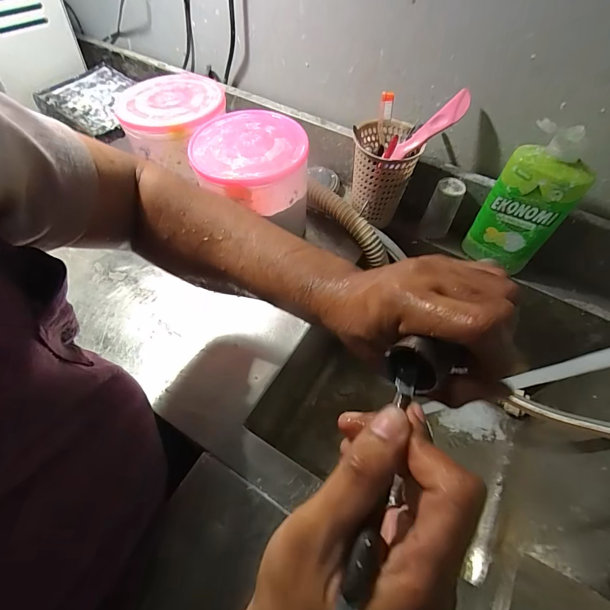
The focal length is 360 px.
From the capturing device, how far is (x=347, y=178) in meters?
0.656

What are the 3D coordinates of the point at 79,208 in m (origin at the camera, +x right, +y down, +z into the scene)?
(-0.170, -0.073, 0.265)

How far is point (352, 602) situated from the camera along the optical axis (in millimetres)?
137

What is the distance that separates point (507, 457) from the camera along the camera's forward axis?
0.698m

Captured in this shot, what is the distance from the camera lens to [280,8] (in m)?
0.541

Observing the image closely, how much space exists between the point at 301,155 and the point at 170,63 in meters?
0.480

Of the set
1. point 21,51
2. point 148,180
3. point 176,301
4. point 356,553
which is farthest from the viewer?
point 21,51

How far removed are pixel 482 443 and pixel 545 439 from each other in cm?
11.1

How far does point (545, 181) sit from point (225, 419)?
480 millimetres

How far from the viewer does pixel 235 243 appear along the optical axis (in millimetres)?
296

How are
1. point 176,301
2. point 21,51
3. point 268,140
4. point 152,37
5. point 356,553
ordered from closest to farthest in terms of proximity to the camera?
1. point 356,553
2. point 268,140
3. point 176,301
4. point 21,51
5. point 152,37

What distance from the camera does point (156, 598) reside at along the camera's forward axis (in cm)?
34.7

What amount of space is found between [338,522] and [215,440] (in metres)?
0.302

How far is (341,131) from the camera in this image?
23.66 inches

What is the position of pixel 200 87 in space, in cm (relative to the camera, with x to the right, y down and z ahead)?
(-16.5, -34.0, 54.9)

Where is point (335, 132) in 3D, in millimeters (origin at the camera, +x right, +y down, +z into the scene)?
(52, -298, 607)

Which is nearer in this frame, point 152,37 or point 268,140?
point 268,140

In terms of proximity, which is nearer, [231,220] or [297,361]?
[231,220]

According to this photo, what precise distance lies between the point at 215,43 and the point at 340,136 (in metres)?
0.309

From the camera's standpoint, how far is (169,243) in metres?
0.310

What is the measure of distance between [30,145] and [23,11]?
2.009ft

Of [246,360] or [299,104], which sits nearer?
[246,360]

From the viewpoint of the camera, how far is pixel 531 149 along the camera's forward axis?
1.431 feet
